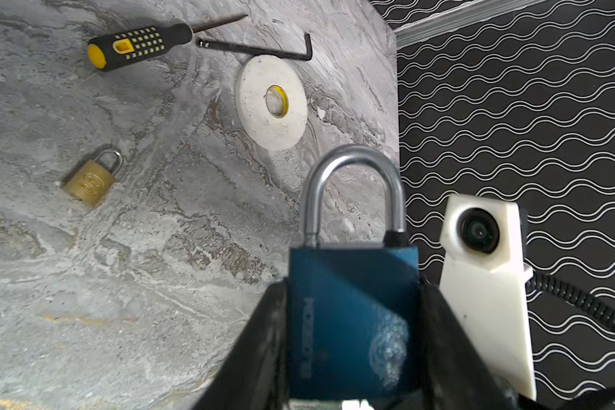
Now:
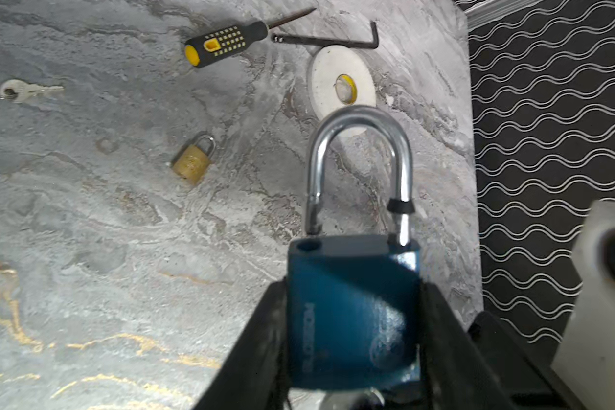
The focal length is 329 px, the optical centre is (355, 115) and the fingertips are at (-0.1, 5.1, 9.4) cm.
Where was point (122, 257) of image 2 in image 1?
out of view
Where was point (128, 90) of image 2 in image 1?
[6, 93]
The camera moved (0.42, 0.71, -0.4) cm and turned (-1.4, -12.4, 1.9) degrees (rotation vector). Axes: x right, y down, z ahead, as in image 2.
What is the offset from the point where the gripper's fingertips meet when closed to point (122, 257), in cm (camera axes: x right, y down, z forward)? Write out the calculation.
In image 1: out of view, so can't triangulate
Estimated depth ≈ 25.0 cm
Right of the camera ≈ -17.8 cm
Down from the camera ≈ 10.2 cm
Offset = (right, down, depth) - fingertips = (-17.8, 10.2, 25.0) - (-0.1, 5.1, 9.4) = (-17.7, 5.1, 15.6) cm
If I closed now, would that point be between the fingertips? no
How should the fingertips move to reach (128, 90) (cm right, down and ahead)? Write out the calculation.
In image 1: (6, 93)
Lens distortion: small
Without the rotation = (6, 93) rotated by (1.4, 12.4, -1.9) degrees = (130, 98)
Parallax in y = 98 - 90 = 8 px, too small to triangulate
Estimated depth ≈ 27.3 cm
Right of the camera ≈ -18.8 cm
Down from the camera ≈ -1.9 cm
Offset = (right, down, depth) - fingertips = (-18.8, -1.9, 27.3) - (-0.1, 5.1, 9.4) = (-18.7, -7.0, 17.9) cm
If I closed now, would that point be between the fingertips? no
